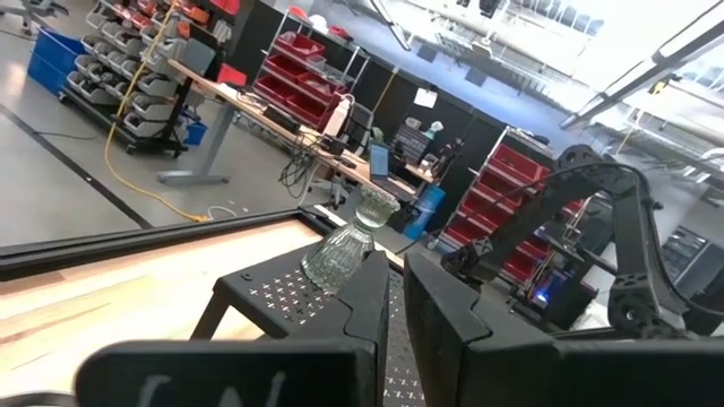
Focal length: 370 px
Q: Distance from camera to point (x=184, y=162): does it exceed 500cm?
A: no
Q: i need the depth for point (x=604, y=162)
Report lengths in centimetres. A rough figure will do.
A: about 54cm
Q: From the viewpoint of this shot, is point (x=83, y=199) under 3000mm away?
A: yes
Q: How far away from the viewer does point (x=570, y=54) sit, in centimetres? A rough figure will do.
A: about 404cm
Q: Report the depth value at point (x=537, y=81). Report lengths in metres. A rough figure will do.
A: about 4.58m
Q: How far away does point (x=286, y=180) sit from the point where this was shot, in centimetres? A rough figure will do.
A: about 389cm
